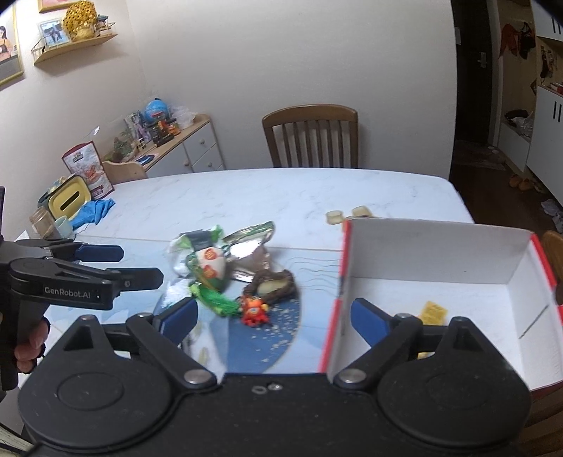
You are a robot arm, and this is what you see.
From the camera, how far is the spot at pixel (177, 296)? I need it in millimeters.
385 mm.

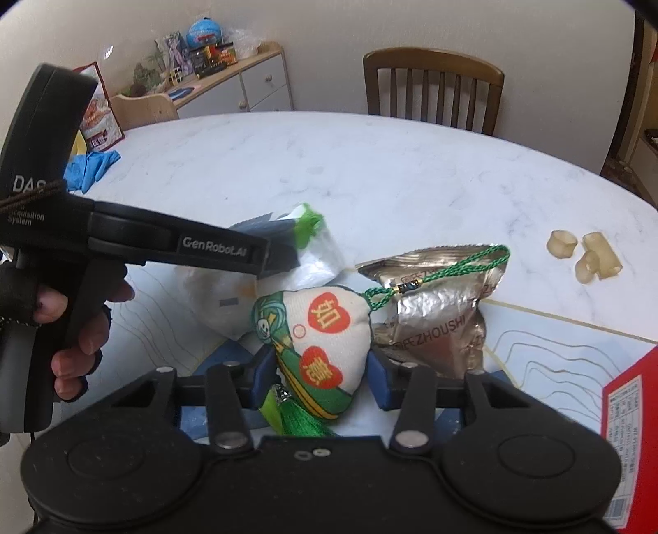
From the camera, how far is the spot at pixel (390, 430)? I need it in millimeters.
162 mm.

